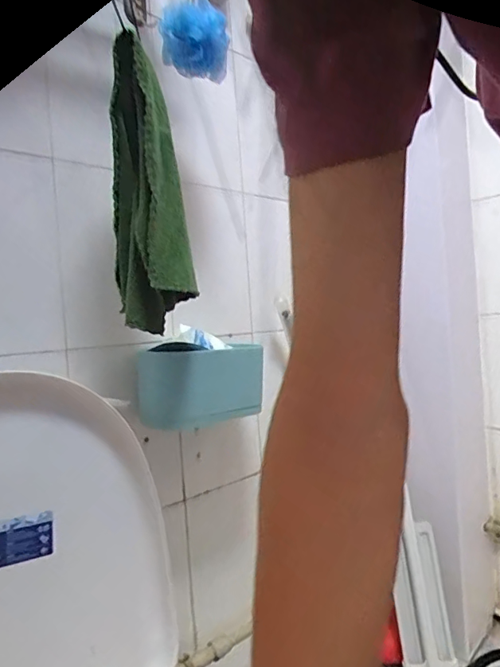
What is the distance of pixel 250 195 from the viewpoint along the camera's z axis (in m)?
1.09

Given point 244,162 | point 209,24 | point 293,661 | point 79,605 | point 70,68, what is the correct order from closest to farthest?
point 293,661 < point 79,605 < point 209,24 < point 70,68 < point 244,162

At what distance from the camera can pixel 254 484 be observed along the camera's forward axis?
1.00 metres

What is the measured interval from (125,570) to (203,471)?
0.33m

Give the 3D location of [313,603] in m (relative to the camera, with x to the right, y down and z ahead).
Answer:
(0.028, 0.122, 0.215)

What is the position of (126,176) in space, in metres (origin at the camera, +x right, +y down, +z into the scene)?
(-0.173, -0.219, 0.665)

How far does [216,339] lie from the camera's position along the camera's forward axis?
0.98 meters

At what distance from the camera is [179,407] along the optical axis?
767 mm

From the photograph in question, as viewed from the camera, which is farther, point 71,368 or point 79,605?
point 71,368

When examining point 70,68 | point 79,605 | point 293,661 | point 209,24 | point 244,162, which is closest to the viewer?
point 293,661

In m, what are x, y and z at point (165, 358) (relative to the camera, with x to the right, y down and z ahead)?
(-0.137, 0.040, 0.770)

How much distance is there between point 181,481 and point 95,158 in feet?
2.10

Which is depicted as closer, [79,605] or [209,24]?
[79,605]

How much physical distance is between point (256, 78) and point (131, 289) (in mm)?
702

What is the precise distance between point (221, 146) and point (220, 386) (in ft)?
1.73

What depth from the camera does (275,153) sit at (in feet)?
3.76

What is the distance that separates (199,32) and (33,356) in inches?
22.60

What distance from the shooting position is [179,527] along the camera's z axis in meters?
0.90

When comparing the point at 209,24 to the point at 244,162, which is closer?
the point at 209,24

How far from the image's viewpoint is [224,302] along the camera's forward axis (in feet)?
3.28

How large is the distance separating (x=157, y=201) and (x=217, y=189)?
0.39 meters

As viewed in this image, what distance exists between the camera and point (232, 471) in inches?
38.81

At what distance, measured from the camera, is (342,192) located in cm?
22.9
